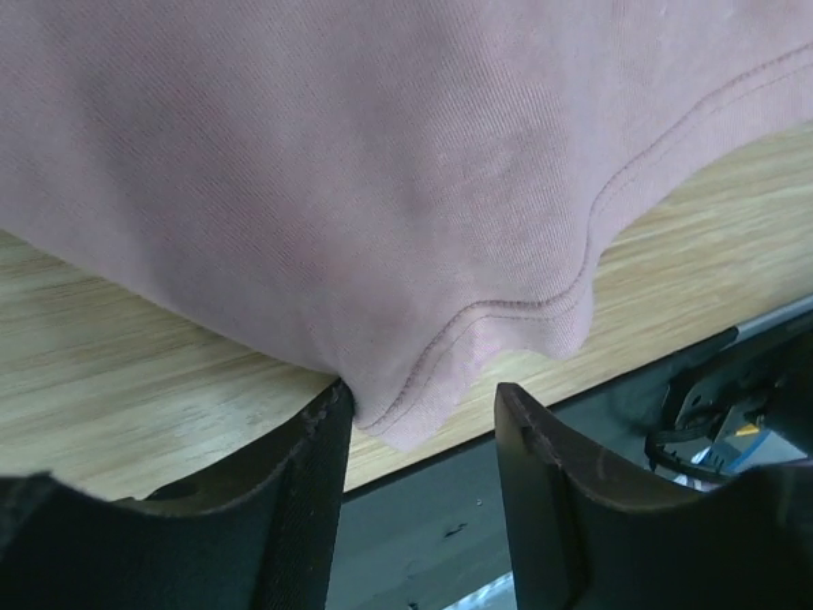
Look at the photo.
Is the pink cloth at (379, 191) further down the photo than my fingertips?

no

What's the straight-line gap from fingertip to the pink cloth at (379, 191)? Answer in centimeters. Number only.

6

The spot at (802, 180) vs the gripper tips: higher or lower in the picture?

higher

